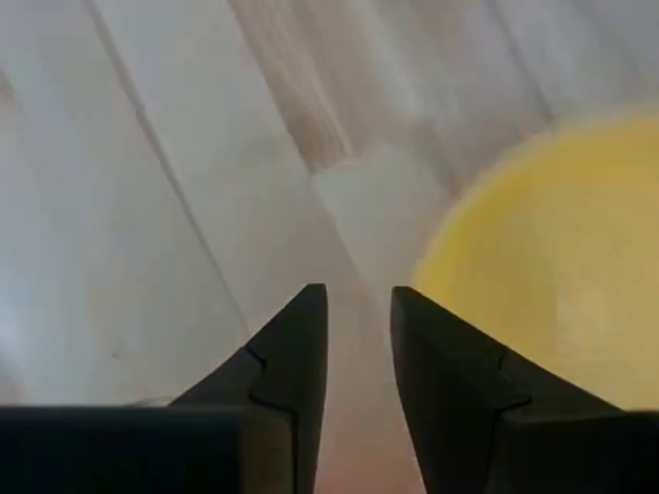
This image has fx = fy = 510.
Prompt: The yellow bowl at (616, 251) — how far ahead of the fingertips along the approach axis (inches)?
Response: ~2.0 in

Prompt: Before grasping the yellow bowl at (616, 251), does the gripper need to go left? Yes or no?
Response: no

